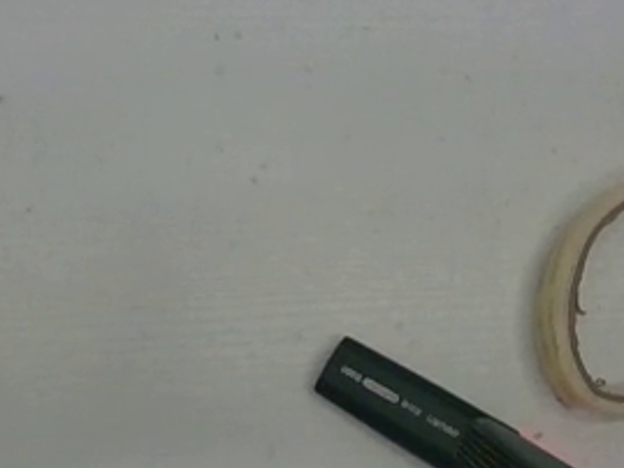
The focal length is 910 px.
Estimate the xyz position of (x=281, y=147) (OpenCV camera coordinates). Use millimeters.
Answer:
(-12, -33, 355)

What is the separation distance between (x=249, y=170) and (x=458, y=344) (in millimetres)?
103

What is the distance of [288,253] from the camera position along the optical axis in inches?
13.61

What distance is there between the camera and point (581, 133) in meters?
0.37

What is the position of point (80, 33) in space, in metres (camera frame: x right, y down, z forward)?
(-0.090, -0.077, 0.353)

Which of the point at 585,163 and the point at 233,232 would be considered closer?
the point at 233,232

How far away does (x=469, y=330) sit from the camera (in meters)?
0.35

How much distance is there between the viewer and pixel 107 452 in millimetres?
320

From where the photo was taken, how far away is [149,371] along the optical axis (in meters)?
0.33

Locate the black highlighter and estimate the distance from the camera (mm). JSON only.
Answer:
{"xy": [409, 411], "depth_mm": 325}

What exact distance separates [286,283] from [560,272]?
0.335 feet

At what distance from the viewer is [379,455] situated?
334mm

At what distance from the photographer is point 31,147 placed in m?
0.34

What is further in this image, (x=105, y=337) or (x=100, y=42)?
(x=100, y=42)

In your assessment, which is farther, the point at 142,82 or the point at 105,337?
the point at 142,82

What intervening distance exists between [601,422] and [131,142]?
0.21 m

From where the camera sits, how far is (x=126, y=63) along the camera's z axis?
0.35 meters

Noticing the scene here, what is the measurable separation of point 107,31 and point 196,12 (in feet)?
0.12
